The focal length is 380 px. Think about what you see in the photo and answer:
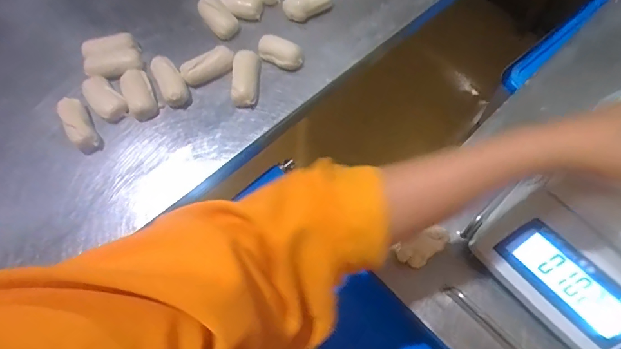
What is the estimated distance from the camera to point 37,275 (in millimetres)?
188

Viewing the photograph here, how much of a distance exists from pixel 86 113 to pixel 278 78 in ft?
1.044

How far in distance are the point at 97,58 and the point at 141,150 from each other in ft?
0.567

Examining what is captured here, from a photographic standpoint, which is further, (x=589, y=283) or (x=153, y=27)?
(x=153, y=27)

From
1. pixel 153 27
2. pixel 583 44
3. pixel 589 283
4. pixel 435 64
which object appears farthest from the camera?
pixel 435 64

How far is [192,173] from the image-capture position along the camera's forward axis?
630 mm

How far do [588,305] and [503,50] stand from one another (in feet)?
4.560

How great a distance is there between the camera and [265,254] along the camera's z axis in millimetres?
279

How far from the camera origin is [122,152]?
654 mm

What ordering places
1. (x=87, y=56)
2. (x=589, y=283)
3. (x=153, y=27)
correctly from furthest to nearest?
(x=153, y=27) → (x=87, y=56) → (x=589, y=283)

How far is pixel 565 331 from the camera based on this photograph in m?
0.405

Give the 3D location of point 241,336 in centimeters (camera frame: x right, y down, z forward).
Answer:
(-4.1, 9.7, 22.7)

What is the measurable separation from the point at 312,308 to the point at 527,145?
19.2cm

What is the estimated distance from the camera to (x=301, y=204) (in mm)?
256

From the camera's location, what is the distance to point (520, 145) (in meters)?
0.249

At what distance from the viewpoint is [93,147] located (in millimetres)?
637

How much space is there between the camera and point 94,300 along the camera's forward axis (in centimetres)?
19.0

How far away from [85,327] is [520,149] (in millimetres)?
270

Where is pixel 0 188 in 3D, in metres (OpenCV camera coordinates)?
(-0.587, 0.026, 0.721)

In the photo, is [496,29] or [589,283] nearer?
[589,283]

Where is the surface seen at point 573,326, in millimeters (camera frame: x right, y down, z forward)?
(276, 160, 398)

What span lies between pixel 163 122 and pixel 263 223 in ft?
1.440

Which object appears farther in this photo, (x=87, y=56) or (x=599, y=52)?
(x=87, y=56)
